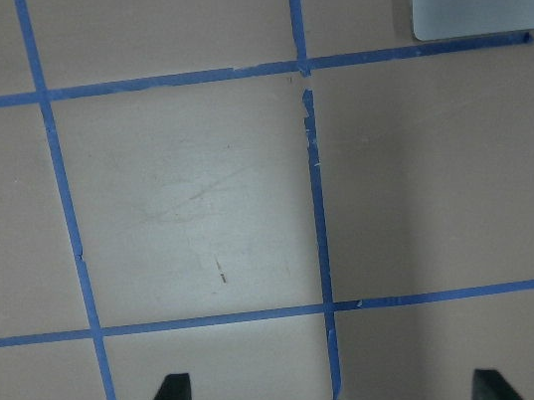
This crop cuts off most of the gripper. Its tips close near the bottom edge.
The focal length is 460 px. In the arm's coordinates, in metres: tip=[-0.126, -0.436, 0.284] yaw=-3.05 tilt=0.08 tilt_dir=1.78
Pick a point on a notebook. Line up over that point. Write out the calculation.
Notebook: pixel (509, 6)
Where the gripper would land: (304, 215)
Error right in the picture ~ 0.182 m
Error up in the picture ~ 0.183 m
Picture right, in the arm's axes = (cos(yaw), sin(yaw)) = (cos(-3.05), sin(-3.05)) = (-0.996, -0.091)
Picture up, in the arm's axes = (-sin(yaw), cos(yaw)) = (0.091, -0.996)
Move = error right * picture right + error up * picture up = 0.182 * (-0.996, -0.091) + 0.183 * (0.091, -0.996) = (-0.165, -0.199) m
New position = tip + move = (-0.126, -0.436) + (-0.165, -0.199) = (-0.291, -0.635) m
Length of the move = sqrt((-0.165)**2 + (-0.199)**2) = 0.259 m
Lined up already (within 0.02 m)? 0.259 >= 0.02, so no
